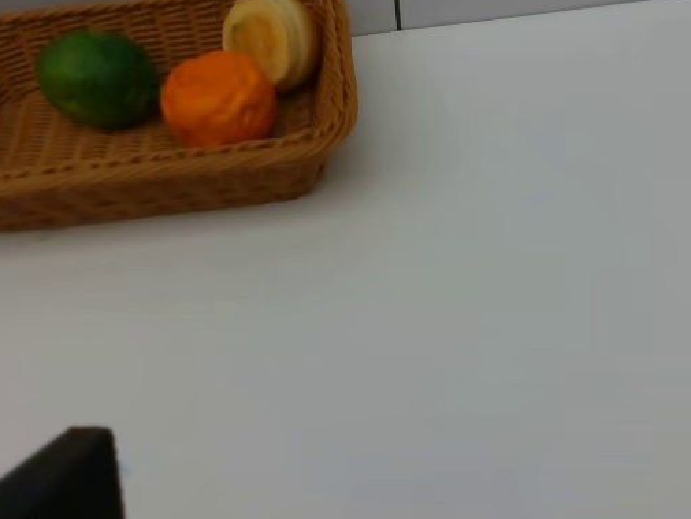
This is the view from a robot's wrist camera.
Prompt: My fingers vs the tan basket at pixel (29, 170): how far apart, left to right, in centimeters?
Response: 21.1 centimeters left or so.

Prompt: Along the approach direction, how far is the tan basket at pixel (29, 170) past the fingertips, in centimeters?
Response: 36.7 centimeters forward.

